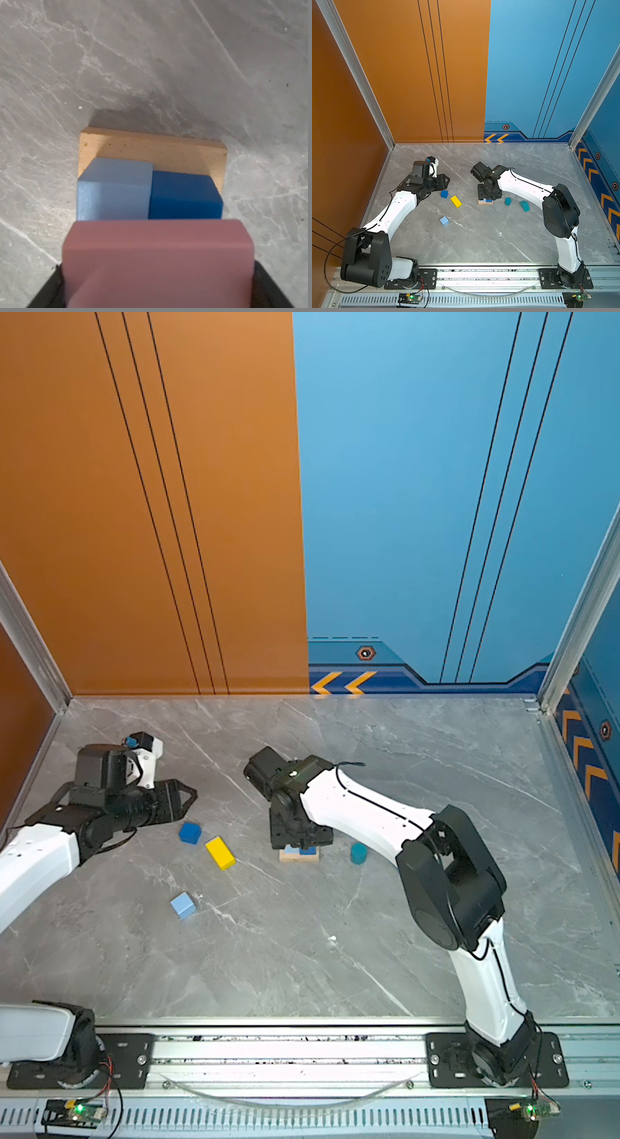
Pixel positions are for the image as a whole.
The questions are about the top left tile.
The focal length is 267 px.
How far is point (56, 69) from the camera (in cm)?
14.2
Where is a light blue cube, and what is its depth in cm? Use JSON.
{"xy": [114, 192], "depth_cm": 10.7}
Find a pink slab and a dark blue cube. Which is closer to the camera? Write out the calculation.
Pink slab: pixel (157, 273), depth ≈ 8.3 cm
Dark blue cube: pixel (184, 197), depth ≈ 11.1 cm
Depths: 8.3 < 11.1
Answer: pink slab
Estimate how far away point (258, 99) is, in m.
0.144
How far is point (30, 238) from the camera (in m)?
0.159
